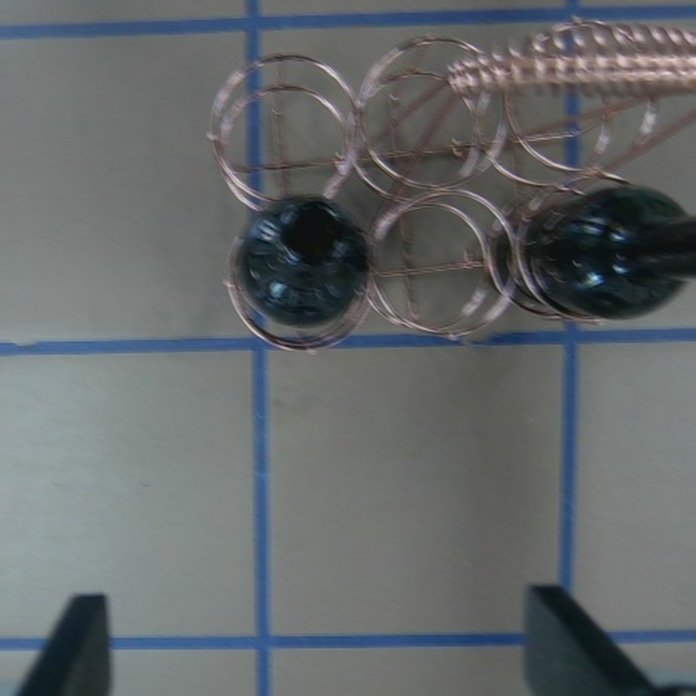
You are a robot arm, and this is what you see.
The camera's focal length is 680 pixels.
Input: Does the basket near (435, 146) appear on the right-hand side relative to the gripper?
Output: yes
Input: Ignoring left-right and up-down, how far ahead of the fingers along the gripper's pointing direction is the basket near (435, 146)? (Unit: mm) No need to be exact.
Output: 368 mm
